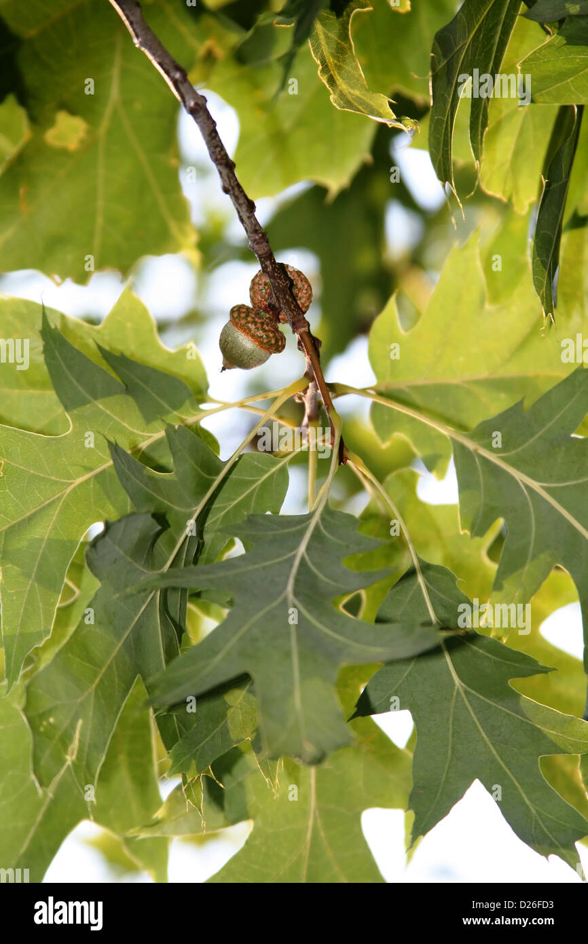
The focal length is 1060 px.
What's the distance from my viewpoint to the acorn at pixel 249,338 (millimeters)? 335
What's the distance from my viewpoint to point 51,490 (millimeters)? 327
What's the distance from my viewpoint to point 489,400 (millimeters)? 386
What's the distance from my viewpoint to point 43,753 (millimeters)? 308
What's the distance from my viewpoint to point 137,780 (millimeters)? 391
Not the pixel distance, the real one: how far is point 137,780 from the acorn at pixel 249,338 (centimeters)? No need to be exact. 17
